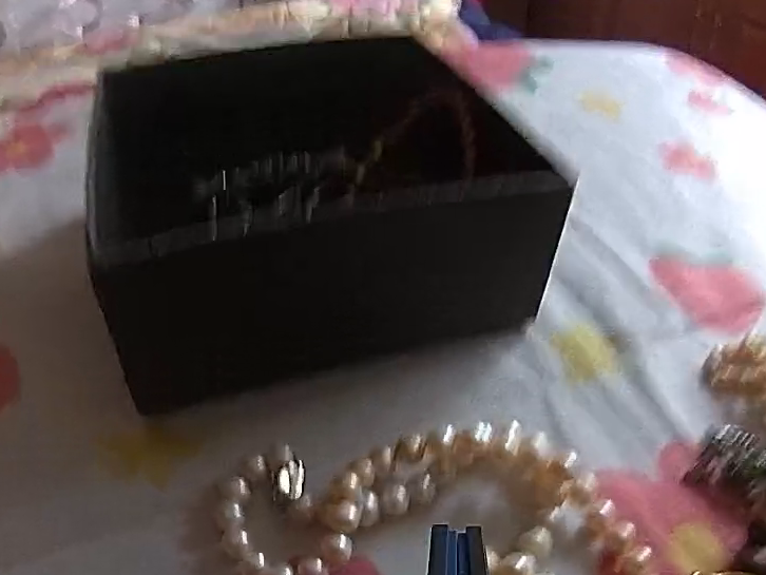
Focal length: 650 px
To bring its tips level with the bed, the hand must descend 2 centimetres.
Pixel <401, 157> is 2 centimetres above the bed.
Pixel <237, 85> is 4 centimetres above the bed.
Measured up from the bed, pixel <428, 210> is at 5 centimetres.
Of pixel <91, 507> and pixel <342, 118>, pixel <91, 507> is lower.
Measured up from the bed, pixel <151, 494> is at 0 centimetres.
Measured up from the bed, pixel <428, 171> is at 2 centimetres.
